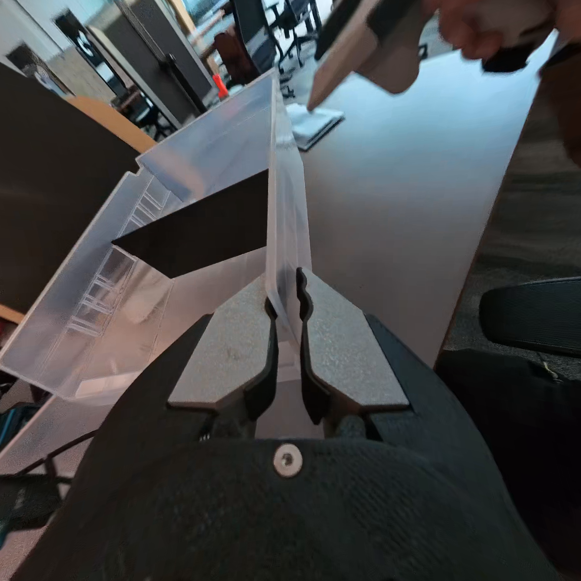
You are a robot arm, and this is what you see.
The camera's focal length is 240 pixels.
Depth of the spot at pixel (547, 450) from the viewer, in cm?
About 26.2 cm.
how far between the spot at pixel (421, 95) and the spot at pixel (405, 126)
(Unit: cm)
I get 8.4 cm.
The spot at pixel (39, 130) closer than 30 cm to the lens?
No
